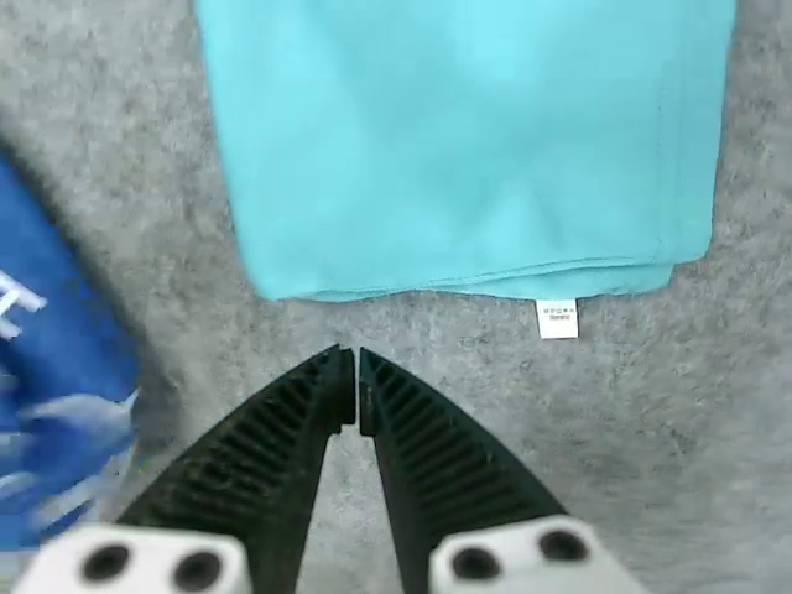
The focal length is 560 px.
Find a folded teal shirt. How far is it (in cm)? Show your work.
Position in the image: (458, 137)
Endpoints: (219, 150), (718, 150)
Apparent span = 718 − 219 = 499 px
True span ≈ 16.7 cm
Distance = focal length × true span / apparent span = 560 × 16.7 / 499 = 18.7 cm
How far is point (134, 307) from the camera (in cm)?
22.8
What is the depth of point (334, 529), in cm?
25.7
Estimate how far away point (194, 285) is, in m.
0.224
